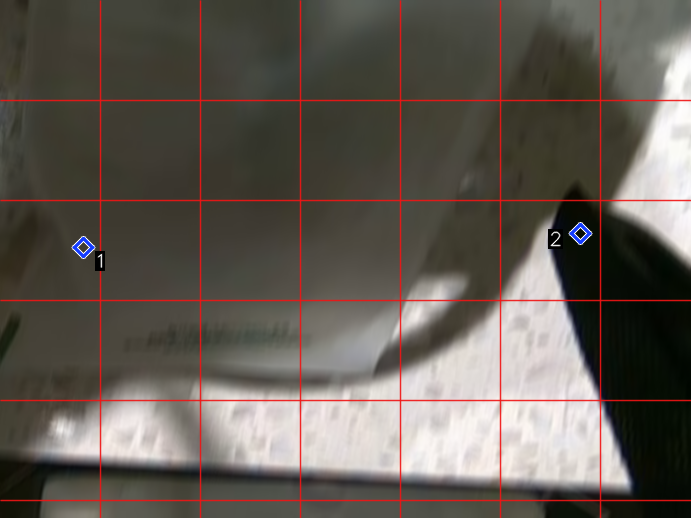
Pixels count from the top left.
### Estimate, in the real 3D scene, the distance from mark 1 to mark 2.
7.1 cm.

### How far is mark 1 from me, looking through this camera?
13.5 cm.

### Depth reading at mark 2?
14.1 cm.

